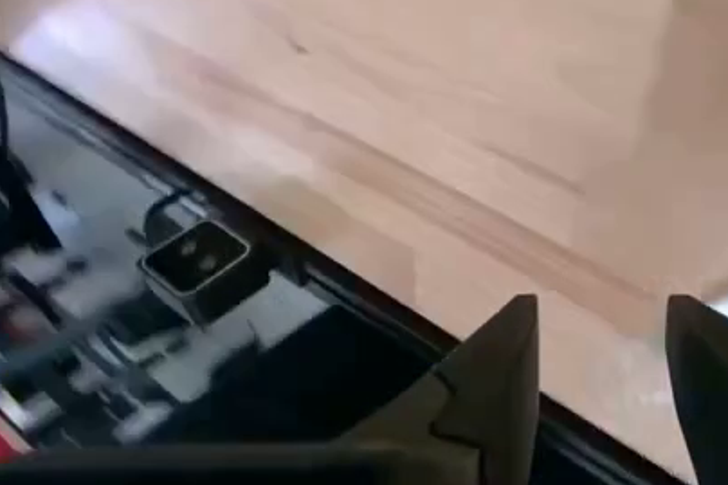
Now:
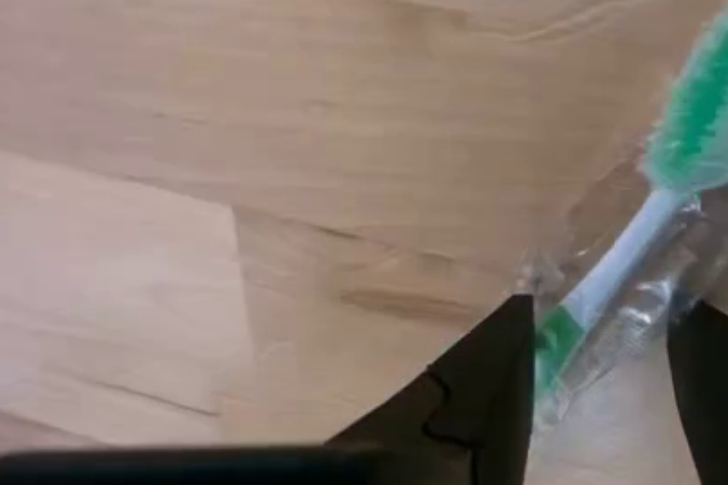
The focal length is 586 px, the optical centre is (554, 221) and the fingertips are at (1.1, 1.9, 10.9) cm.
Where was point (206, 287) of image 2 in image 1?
[615, 69]
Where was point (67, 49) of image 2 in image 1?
out of view
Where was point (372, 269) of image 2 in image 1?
out of view
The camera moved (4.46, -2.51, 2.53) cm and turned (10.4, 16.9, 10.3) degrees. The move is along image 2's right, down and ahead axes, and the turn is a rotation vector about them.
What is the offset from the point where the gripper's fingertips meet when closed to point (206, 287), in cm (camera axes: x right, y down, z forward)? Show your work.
Match in image 1: (615, 69)
Lens distortion: small
With the camera's turn undone = (615, 69) rotated by (-10.4, -16.9, -10.3) degrees = (423, 184)
Disparity in x = 423 - 206 = 217 px
Pixels from centre = 423 - 554 = -131 px
Depth = (focal length × move right - pixels from centre × move ahead) / disparity = (586 × 4.46 - (-131) × 2.53) / 217 = (2613.56 - (-331.43)) / 217 = 2944.99 / 217 = 13.6 cm
Right of the camera = (x - centre x) × depth / focal length = (206 - 554) × 13.6 / 586 = -8.1 cm
Down from the camera = (y - centre y) × depth / focal length = (287 - 221) × 13.6 / 586 = 1.5 cm
Offset = (right, down, depth) - fingertips = (-8.1, 1.5, 13.6) - (1.1, 1.9, 10.9) = (-9.2, -0.4, 2.7) cm
Would the fingertips close on that exact spot? no
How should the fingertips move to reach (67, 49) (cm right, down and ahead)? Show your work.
Match in image 1: out of view, so can't triangulate
Estimated depth ≈ 11.0 cm
Right of the camera = (x - centre x) × depth / focal length = (67 - 554) × 11.0 / 586 = -9.1 cm
Down from the camera = (y - centre y) × depth / focal length = (49 - 221) × 11.0 / 586 = -3.2 cm
Offset = (right, down, depth) - fingertips = (-9.1, -3.2, 11.0) - (1.1, 1.9, 10.9) = (-10.2, -5.1, 0.1) cm
Would the fingertips close on that exact spot? no
